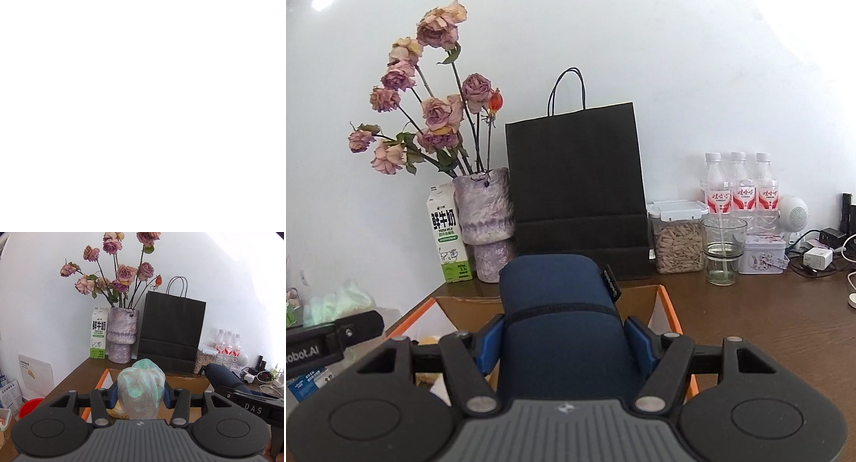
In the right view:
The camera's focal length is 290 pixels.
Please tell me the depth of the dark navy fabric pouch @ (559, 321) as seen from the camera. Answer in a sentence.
The z-distance from the camera to the dark navy fabric pouch @ (559, 321) is 4.6 inches.

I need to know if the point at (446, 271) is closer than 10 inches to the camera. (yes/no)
no

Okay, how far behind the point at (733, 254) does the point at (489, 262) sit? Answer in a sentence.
The point at (489, 262) is more remote from the camera than the point at (733, 254) by 6.1 inches.

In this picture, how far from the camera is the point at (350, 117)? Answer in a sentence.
From the lens, the point at (350, 117) is about 27.6 inches away.

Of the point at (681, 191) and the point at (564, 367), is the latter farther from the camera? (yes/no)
no

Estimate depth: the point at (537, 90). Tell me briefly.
The depth of the point at (537, 90) is 23.2 inches.

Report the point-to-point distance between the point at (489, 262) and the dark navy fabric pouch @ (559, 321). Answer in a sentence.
From the point at (489, 262) to the dark navy fabric pouch @ (559, 321) it is 20.3 inches.

